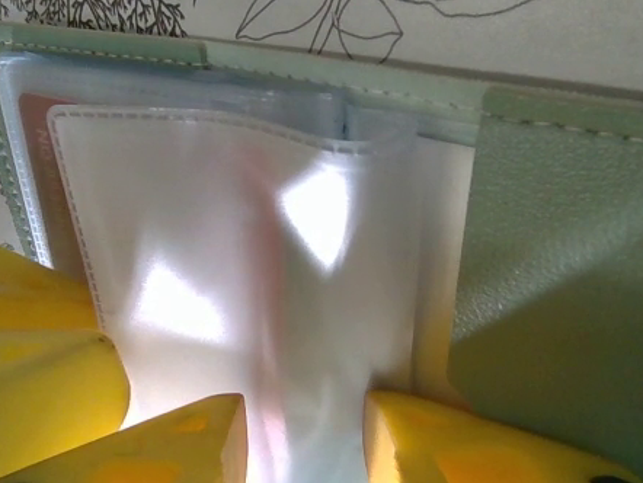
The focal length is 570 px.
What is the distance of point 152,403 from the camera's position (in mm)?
109

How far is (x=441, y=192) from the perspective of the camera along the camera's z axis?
0.072m

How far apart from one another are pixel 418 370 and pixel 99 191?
57mm

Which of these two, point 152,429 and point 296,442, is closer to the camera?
point 152,429

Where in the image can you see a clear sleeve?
(255, 277)

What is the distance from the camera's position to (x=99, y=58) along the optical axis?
0.299 ft

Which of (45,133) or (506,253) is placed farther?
(45,133)

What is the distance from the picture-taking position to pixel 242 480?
90 millimetres

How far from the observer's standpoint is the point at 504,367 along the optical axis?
78 millimetres

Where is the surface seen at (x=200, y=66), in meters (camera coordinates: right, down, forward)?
(-0.019, -0.027, 0.084)

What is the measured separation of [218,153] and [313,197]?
0.015 m

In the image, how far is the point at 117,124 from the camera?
0.082m

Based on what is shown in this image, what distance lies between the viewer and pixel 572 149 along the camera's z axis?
0.062 metres

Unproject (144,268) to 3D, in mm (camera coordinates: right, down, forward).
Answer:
(-29, 4, 93)

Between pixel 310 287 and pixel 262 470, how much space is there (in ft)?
0.143

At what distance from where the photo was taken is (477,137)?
0.067 metres

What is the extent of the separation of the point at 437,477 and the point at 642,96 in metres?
0.047
